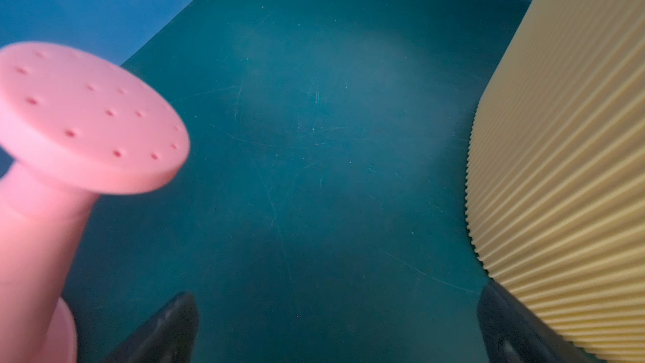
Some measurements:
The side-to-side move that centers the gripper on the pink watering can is 0.051 metres to the left.
